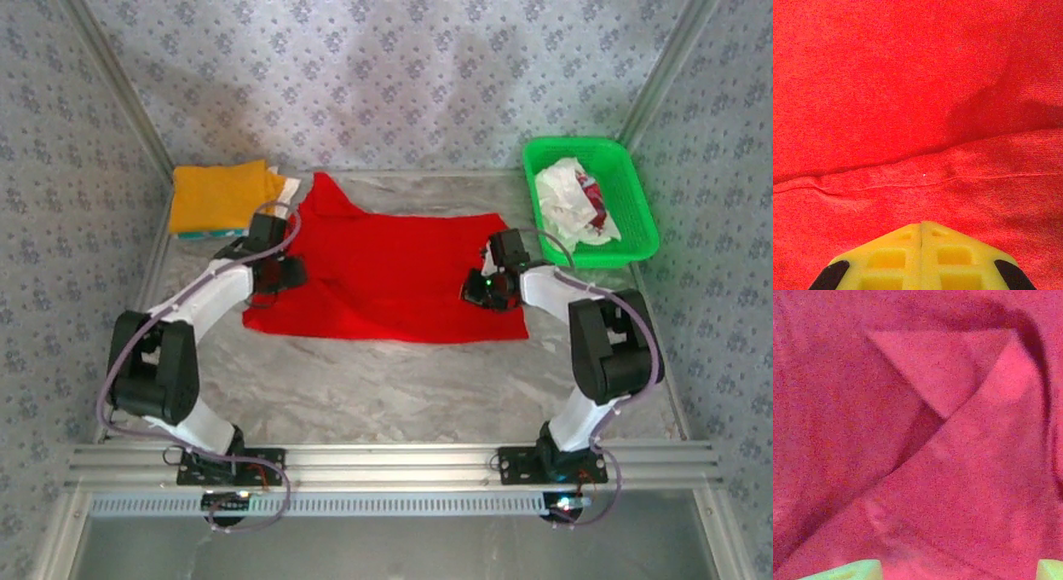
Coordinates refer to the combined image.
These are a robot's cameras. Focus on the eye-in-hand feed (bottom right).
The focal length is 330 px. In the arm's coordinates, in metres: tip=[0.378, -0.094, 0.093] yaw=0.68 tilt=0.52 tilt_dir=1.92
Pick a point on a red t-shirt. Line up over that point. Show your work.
Red t-shirt: pixel (1034, 420)
Going straight down, the gripper lands at: (932, 530)
Offset right in the image ≈ 0.055 m
Offset up in the image ≈ 0.057 m
Image right, in the arm's axes = (cos(yaw), sin(yaw)) = (cos(0.68), sin(0.68)) = (0.778, 0.629)
Image up, in the arm's axes = (-sin(yaw), cos(yaw)) = (-0.629, 0.778)
Move = offset right * image right + offset up * image up = 0.055 * (0.778, 0.629) + 0.057 * (-0.629, 0.778) = (0.007, 0.079) m
Goal = tip + move = (0.378, -0.094) + (0.007, 0.079) = (0.385, -0.015) m
Distance to move = sqrt(0.007^2 + 0.079^2) = 0.079 m
Lined up before moving (within 0.02 m)? 0.079 >= 0.02, so no
